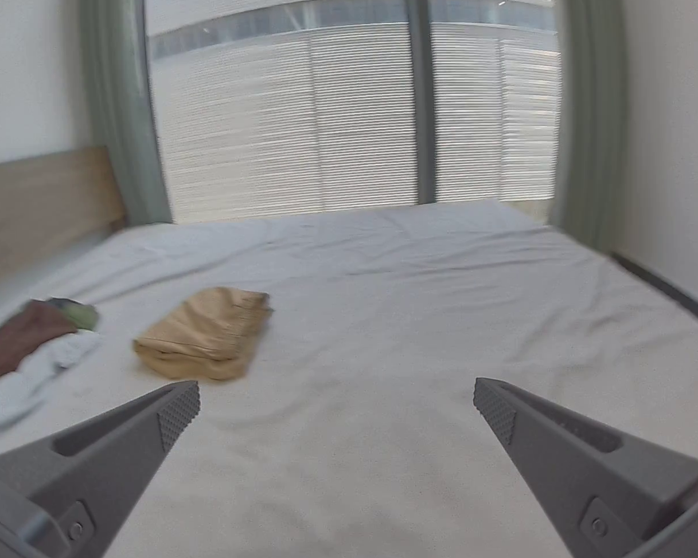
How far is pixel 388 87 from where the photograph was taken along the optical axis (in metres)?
1.22

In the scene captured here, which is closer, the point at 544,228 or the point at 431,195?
the point at 544,228

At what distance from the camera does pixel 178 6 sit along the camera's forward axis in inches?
38.50

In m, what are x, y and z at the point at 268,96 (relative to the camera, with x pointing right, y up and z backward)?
(-0.386, 0.870, -1.229)

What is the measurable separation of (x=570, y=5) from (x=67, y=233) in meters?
2.55

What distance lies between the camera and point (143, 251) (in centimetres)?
102.1

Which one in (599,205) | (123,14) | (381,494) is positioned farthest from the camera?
(599,205)

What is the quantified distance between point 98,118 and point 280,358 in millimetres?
1597

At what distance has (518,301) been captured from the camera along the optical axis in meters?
0.60

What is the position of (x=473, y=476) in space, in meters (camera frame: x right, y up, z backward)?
(0.143, -0.231, -0.302)

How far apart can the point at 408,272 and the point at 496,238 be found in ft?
1.27

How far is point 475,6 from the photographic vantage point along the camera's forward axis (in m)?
0.98

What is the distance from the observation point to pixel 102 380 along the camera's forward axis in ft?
1.47

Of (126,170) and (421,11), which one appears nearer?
(421,11)

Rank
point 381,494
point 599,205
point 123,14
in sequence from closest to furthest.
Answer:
1. point 381,494
2. point 123,14
3. point 599,205

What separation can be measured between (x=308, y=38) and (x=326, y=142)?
0.52 metres

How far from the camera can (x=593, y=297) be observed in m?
0.57

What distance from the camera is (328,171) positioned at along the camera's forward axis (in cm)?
139.4

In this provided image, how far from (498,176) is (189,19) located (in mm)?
1794

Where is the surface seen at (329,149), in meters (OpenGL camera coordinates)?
(-0.093, 0.627, -1.349)

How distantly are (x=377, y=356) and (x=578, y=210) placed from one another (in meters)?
1.48

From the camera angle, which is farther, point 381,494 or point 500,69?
point 500,69

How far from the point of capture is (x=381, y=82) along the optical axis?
121.3cm
